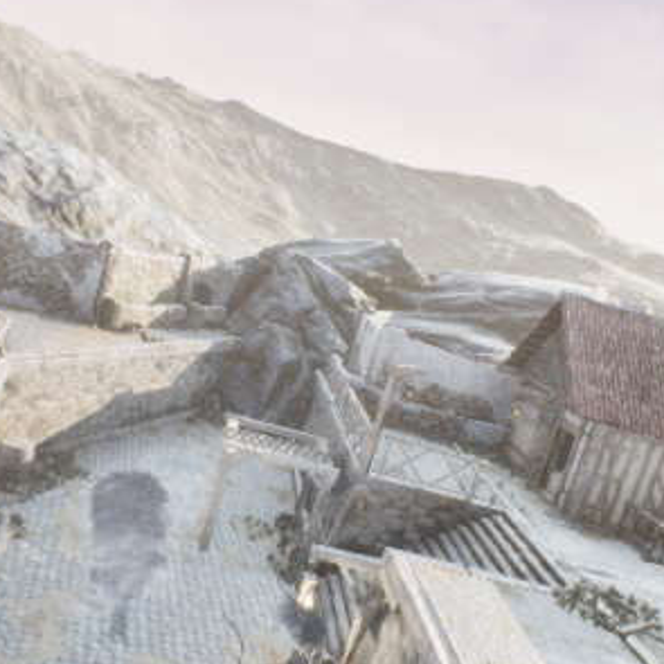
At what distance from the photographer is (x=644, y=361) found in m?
21.5

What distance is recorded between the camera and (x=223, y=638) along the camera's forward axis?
50.2ft

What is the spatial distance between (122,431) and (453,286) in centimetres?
2390

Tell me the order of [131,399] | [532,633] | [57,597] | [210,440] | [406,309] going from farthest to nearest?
[406,309]
[210,440]
[131,399]
[57,597]
[532,633]

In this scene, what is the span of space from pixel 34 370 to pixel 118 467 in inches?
178

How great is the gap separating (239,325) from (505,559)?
20794 millimetres

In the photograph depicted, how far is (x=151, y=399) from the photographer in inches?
1078

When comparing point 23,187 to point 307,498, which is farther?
point 23,187

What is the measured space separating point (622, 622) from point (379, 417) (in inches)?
287

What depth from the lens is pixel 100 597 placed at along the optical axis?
1537 cm

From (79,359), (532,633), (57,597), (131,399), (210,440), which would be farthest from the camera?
(210,440)

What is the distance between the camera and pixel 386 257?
4194 cm

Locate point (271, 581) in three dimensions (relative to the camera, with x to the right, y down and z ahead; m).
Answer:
(-1.63, 6.58, 18.45)

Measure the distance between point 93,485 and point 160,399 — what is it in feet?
23.9

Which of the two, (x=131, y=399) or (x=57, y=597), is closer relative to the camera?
(x=57, y=597)

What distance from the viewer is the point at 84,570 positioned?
16.3m

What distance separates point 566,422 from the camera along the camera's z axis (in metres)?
21.7

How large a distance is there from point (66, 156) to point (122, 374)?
1949 centimetres

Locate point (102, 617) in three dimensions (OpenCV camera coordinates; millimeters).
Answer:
(-4872, 6067, 14666)

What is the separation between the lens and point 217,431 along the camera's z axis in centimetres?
3007

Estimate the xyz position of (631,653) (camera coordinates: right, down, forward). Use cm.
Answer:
(535, 584, 1302)

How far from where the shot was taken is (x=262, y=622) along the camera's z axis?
16.4 m
